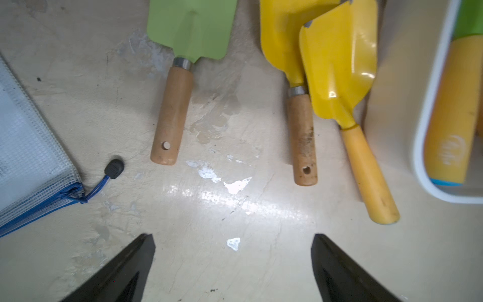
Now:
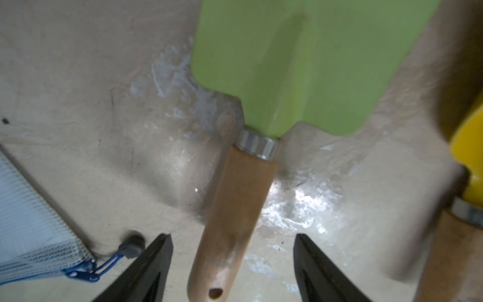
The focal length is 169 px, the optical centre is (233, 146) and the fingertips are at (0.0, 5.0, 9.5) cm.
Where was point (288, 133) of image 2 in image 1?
[199, 65]
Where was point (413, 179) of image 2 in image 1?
[269, 86]
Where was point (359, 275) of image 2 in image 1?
[268, 164]
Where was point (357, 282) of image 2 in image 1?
[270, 173]
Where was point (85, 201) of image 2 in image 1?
[82, 135]
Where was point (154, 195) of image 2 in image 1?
[130, 121]
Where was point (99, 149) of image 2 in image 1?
[97, 91]
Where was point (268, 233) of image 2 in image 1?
[205, 139]
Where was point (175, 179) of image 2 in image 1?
[143, 106]
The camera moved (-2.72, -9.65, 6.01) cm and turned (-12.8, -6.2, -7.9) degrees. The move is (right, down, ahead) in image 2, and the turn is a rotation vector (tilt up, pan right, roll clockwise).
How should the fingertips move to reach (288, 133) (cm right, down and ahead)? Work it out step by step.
Match in image 1: (199, 65)
Lens distortion: small, but non-square pixels can throw off triangulation
Depth ≈ 7.8 cm
Right of the camera = (x - centre x) * depth / focal length = (288 - 233) * 7.8 / 169 = 2.5 cm
Down from the camera = (y - centre y) * depth / focal length = (133 - 146) * 7.8 / 169 = -0.6 cm
Offset = (right, down, depth) - fingertips = (2.5, -0.6, 7.8) - (0.0, 5.0, 9.5) = (2.5, -5.6, -1.7) cm
If I closed now, would that point be between the fingertips? no
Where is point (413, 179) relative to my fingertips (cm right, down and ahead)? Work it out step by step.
Match in image 1: (269, 86)
Lens distortion: small
With the camera's turn undone = (269, 86) rotated by (12.8, 6.2, 7.9) degrees = (306, 44)
Shift in y = 44 - 179 = -135 px
Pixels from centre = 44 - 146 = -102 px
Depth = (focal length * move down - pixels from centre * move ahead) / shift = (169 * (-9.65) - (-102) * 6.01) / (-135) = (-1630.85 - (-613.02)) / (-135) = -1017.83 / (-135) = 7.5 cm
Right of the camera = (x - centre x) * depth / focal length = (413 - 233) * 7.5 / 169 = 8.0 cm
Down from the camera = (y - centre y) * depth / focal length = (179 - 146) * 7.5 / 169 = 1.5 cm
Offset = (right, down, depth) - fingertips = (8.0, 1.5, 7.5) - (0.0, 5.0, 9.5) = (8.0, -3.5, -2.0) cm
If I closed now, would that point be between the fingertips? no
